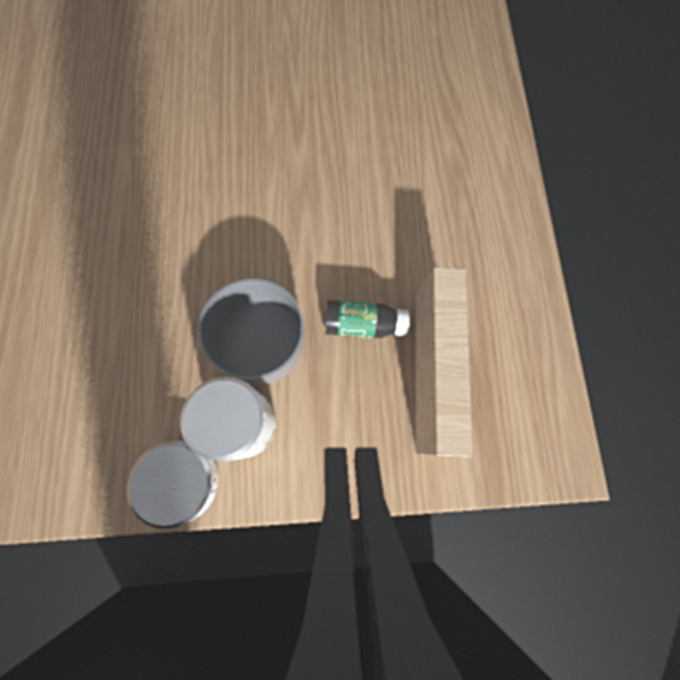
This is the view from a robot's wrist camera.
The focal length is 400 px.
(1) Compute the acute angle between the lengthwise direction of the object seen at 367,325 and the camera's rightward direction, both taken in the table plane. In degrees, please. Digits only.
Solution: 3
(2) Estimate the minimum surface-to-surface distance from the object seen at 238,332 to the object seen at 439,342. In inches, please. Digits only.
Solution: 5.3
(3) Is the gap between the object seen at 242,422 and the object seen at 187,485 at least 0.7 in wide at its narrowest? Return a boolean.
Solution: false
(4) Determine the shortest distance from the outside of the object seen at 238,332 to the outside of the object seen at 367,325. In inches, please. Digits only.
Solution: 1.0
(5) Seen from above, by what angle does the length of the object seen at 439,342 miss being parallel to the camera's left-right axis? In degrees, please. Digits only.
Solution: 87
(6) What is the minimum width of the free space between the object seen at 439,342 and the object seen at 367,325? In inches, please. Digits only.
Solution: 0.6
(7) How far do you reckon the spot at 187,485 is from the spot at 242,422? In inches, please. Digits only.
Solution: 4.5
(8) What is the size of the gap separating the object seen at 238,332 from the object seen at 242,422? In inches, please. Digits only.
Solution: 0.2
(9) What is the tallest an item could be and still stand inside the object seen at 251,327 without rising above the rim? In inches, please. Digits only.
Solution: 2.3
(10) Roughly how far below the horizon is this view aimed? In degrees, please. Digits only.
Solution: 75
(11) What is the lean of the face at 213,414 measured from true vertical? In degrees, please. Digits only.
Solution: 90
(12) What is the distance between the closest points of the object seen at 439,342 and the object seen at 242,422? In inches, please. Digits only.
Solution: 6.4
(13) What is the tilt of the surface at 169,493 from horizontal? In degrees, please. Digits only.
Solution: 0
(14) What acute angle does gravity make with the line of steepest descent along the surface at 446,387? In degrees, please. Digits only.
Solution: 90
